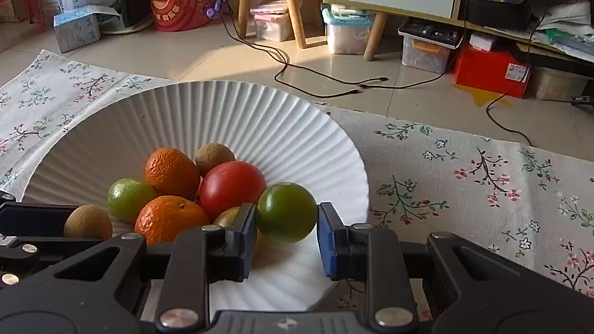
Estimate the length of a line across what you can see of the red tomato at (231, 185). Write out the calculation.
Actual size ≈ 3.7 cm
Opposite edges: (199, 199), (261, 173)
Apparent size = √((261 − 199)² + (199 − 173)²) = 67 px
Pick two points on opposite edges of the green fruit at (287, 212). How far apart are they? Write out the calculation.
Actual size ≈ 2.4 cm
Opposite edges: (287, 183), (287, 242)
Apparent size = 242 − 183 = 59 px
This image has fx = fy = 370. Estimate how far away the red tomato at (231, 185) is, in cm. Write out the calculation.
Depth = focal length × actual size ÷ apparent size = 370 × 3.7 ÷ 67 = 20.4 cm
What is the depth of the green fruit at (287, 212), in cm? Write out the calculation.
Depth = focal length × actual size ÷ apparent size = 370 × 2.4 ÷ 59 = 15.1 cm
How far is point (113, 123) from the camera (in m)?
0.246
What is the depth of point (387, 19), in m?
1.008
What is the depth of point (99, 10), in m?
1.289
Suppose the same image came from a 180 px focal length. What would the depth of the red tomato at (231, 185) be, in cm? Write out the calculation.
Depth = focal length × actual size ÷ apparent size = 180 × 3.7 ÷ 67 = 9.9 cm
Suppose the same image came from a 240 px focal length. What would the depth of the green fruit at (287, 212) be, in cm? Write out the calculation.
Depth = focal length × actual size ÷ apparent size = 240 × 2.4 ÷ 59 = 9.8 cm
